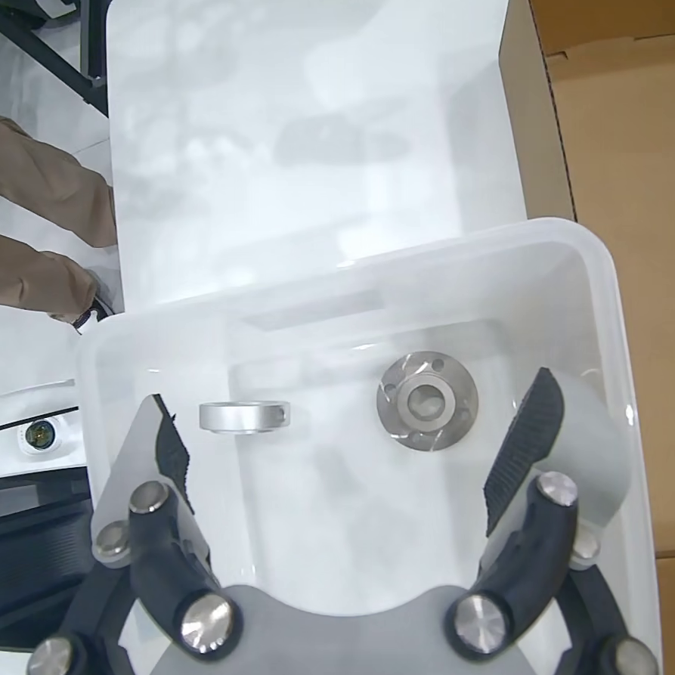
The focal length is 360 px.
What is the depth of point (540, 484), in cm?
7.5
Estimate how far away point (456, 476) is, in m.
0.204
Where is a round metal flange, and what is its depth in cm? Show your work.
Location: (427, 400)
Endpoints: (376, 400), (478, 400)
Apparent size = 478 - 376 = 102 px
True size ≈ 5.7 cm
Depth = focal length · true size / apparent size = 360 · 5.7 / 102 = 20.1 cm
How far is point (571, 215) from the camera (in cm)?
14.1
